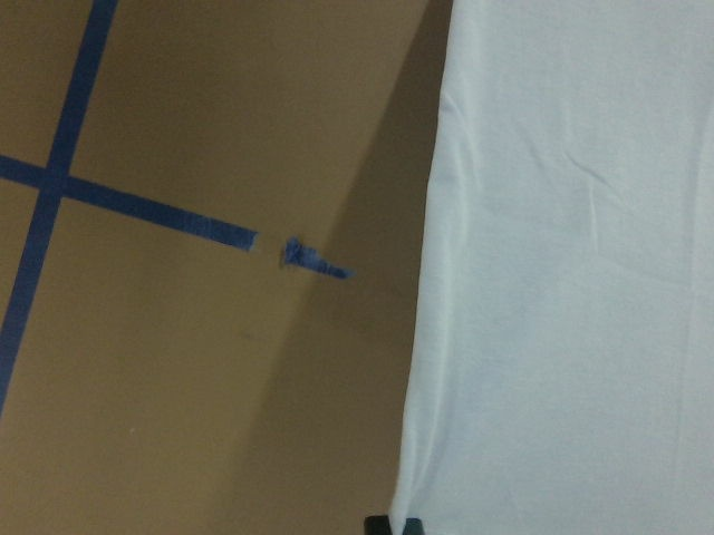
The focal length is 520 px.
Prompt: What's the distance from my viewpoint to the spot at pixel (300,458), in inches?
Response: Approximately 10.0 inches.

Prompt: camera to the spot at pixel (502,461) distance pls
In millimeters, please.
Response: Roughly 241 millimeters from the viewpoint.

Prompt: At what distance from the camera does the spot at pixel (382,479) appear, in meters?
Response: 0.257 meters.

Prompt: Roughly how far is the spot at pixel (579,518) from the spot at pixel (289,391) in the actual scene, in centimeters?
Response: It's about 15.5 centimeters.

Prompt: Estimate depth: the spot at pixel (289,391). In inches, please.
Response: About 9.9 inches.

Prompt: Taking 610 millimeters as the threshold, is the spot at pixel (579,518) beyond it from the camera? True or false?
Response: False

